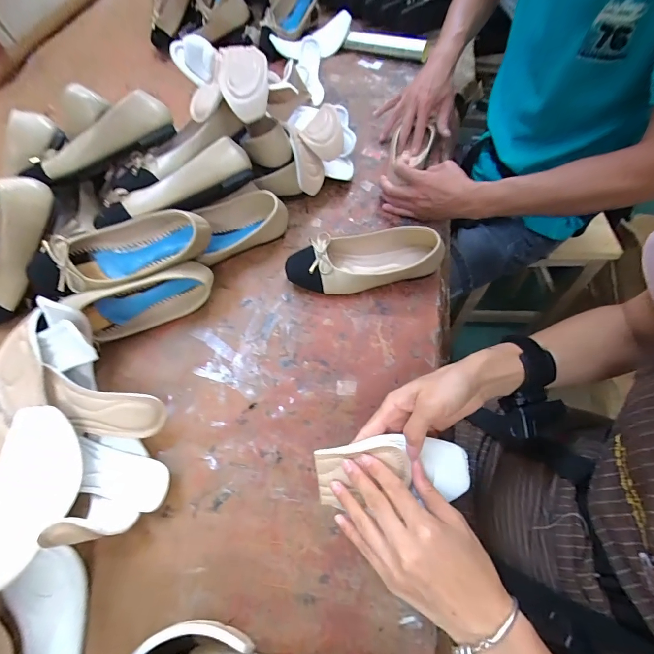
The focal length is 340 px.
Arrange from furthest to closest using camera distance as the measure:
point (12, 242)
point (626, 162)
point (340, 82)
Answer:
point (340, 82) → point (12, 242) → point (626, 162)

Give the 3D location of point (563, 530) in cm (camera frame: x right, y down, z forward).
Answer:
(23.3, 20.1, 34.0)

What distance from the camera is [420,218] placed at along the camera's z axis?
1.981 ft

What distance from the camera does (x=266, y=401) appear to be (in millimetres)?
463

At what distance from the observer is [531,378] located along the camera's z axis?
0.353 m

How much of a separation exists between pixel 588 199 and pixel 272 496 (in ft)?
1.884

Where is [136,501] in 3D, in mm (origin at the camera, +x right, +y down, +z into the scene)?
(-217, 199, 394)

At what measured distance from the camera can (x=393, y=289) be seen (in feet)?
1.771

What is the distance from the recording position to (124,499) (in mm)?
398

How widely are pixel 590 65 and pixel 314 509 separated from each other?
0.684 m

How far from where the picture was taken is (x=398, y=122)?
0.679m

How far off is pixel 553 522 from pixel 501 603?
0.137m

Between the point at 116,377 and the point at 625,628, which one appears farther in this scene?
the point at 116,377

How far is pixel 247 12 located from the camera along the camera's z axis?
0.841 metres

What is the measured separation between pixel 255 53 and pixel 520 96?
0.439 m

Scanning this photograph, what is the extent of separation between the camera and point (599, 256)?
2.633ft

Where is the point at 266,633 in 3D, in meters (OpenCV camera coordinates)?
(-0.061, 0.308, 0.346)

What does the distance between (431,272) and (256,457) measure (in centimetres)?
36.8

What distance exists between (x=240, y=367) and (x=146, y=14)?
982mm

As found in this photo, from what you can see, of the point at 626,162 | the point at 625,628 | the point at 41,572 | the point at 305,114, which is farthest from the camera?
the point at 305,114

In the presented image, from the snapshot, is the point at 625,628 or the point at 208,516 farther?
the point at 208,516

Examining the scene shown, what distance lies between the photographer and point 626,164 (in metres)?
0.447

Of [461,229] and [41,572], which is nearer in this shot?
[41,572]
